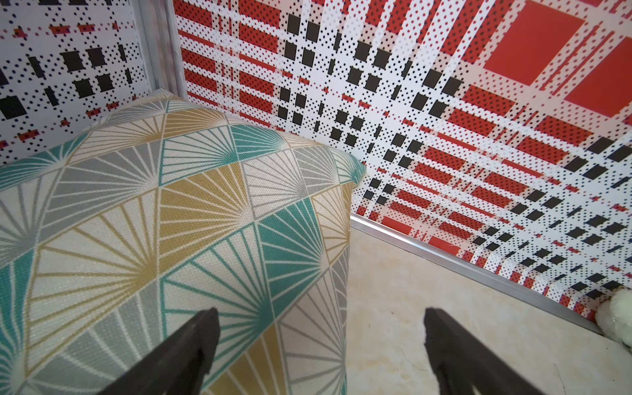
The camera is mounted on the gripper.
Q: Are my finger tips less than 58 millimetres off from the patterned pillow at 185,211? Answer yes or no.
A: No
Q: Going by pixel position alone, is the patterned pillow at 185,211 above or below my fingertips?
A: Above
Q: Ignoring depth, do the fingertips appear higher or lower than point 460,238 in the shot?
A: Lower
